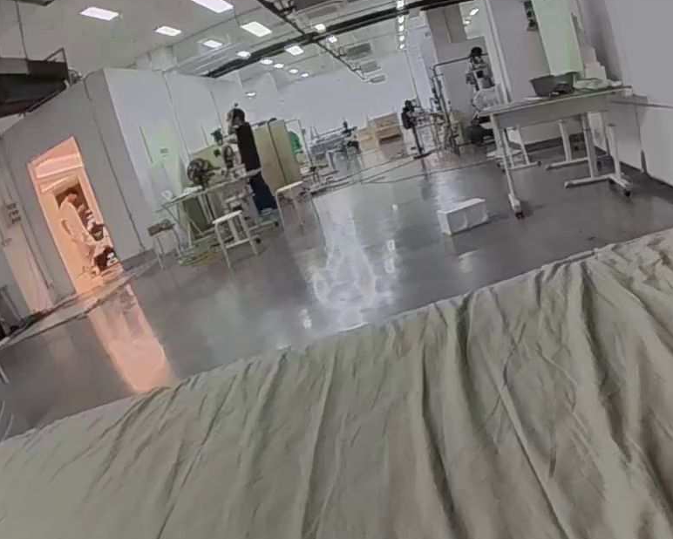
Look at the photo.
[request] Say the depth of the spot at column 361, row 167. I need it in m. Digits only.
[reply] 6.609
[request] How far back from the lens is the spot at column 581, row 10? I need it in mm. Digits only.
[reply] 3319
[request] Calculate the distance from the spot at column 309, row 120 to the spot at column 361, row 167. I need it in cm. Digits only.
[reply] 113.3
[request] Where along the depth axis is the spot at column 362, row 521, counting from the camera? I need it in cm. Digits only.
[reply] 46.7
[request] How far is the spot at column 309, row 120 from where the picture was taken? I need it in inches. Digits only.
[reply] 276.4
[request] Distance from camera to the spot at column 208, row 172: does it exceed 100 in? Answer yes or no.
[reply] Yes
